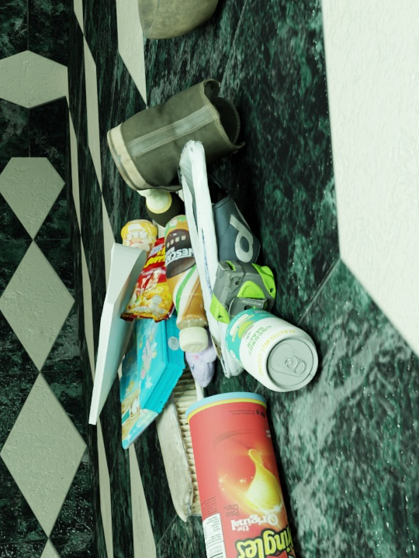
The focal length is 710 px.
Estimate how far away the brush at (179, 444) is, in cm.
96.0
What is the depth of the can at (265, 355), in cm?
61.0
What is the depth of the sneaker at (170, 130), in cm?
80.0
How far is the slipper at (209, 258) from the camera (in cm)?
72.3
